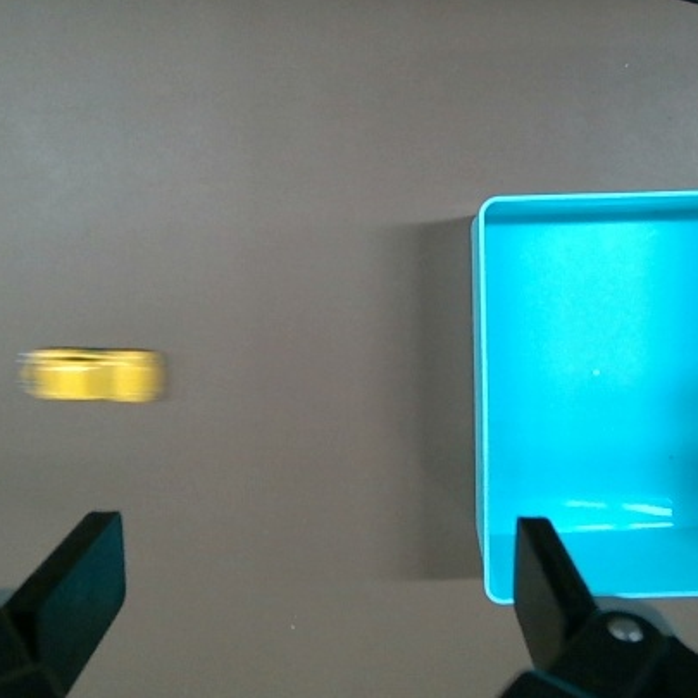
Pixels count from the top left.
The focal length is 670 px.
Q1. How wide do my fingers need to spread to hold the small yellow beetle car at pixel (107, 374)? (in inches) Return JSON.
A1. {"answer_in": 1.8}

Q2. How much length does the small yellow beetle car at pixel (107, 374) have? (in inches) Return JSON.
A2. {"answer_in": 5.3}

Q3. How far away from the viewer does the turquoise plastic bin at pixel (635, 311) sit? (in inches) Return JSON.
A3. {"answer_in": 24.2}

